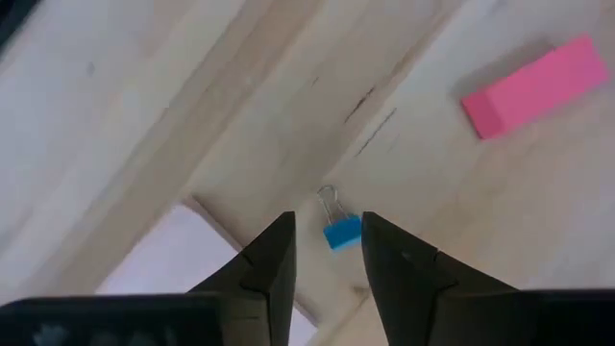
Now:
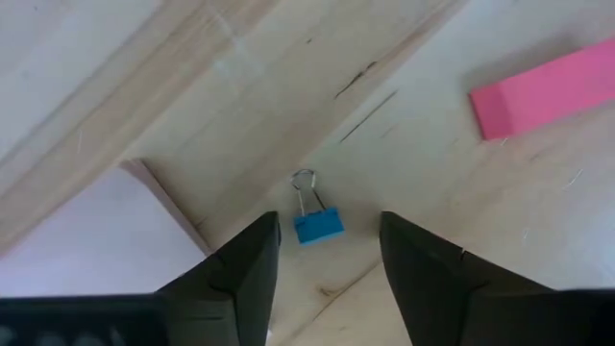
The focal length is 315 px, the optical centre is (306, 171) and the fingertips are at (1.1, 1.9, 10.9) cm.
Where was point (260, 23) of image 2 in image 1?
[274, 72]
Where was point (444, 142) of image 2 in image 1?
[445, 146]
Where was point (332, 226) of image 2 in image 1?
[354, 232]
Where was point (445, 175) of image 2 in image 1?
[449, 175]
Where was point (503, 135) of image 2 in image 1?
[495, 135]
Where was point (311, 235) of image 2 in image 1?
[339, 241]
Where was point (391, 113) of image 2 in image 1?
[394, 129]
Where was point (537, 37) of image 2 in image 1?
[515, 43]
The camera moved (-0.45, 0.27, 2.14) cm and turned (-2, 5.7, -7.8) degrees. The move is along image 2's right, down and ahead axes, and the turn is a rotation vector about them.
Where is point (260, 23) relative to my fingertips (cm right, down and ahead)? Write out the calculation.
In image 1: (274, 72)
Lens distortion: small
Without the rotation = (274, 72) rotated by (2, -5.7, 7.8) degrees = (256, 53)
Parallax in y = 53 − 23 = 30 px
Pixels from centre = 53 − 171 = -118 px
Depth = (focal length × move down − pixels from centre × move ahead) ÷ parallax = (315 × 0.27 − (-118) × 2.14) ÷ 30 = (85.05 − (-252.52)) ÷ 30 = 337.57 ÷ 30 = 11.3 cm
Right of the camera = (x − centre x) × depth ÷ focal length = (260 − 306) × 11.3 ÷ 315 = -1.7 cm
Down from the camera = (y − centre y) × depth ÷ focal length = (23 − 171) × 11.3 ÷ 315 = -5.3 cm
From the fingertips = (right, down, depth) − fingertips = (-1.7, -5.3, 11.3) − (1.1, 1.9, 10.9) = (-2.8, -7.2, 0.4) cm
Between the fingers? no
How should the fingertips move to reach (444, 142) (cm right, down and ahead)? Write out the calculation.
In image 1: (445, 146)
Lens distortion: small
Without the rotation = (445, 146) rotated by (2, -5.7, 7.8) degrees = (412, 152)
Parallax in x = 412 − 444 = -32 px
Pixels from centre = 412 − 306 = 106 px
Depth = (focal length × move right − pixels from centre × move ahead) ÷ parallax = (315 × (-0.45) − 106 × 2.14) ÷ (-32) = (-141.75 − 226.84) ÷ (-32) = -368.59 ÷ (-32) = 11.5 cm
Right of the camera = (x − centre x) × depth ÷ focal length = (444 − 306) × 11.5 ÷ 315 = 5.0 cm
Down from the camera = (y − centre y) × depth ÷ focal length = (142 − 171) × 11.5 ÷ 315 = -1.1 cm
From the fingertips = (right, down, depth) − fingertips = (5.0, -1.1, 11.5) − (1.1, 1.9, 10.9) = (3.9, -3.0, 0.6) cm
Between the fingers? no
